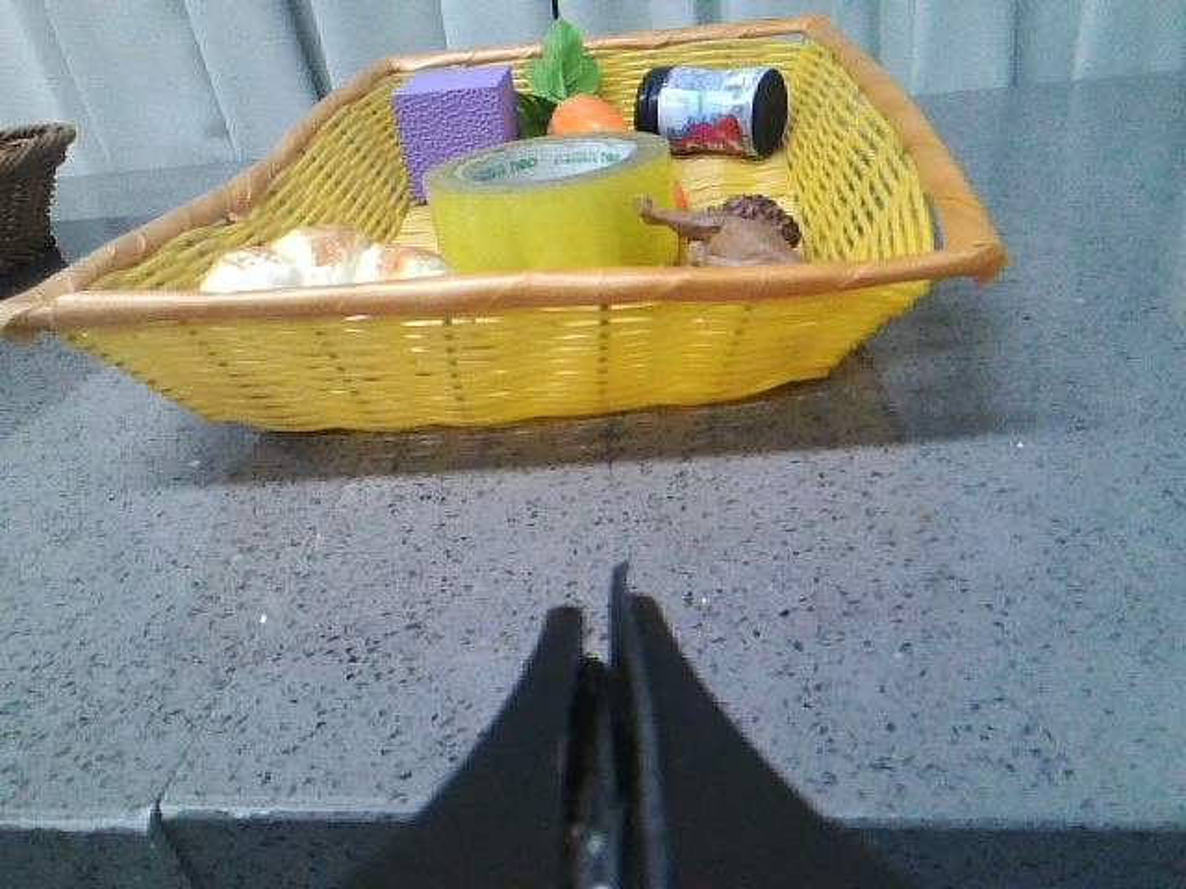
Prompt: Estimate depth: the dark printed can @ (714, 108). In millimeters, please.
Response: roughly 517mm

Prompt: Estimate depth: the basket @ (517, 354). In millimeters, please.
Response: roughly 278mm

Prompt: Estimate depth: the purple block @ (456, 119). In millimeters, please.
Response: roughly 502mm

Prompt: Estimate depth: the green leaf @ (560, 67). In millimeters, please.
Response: roughly 556mm

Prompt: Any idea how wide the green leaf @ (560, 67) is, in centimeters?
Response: roughly 3.9cm

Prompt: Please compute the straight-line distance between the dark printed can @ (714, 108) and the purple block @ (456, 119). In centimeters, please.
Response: roughly 14.4cm

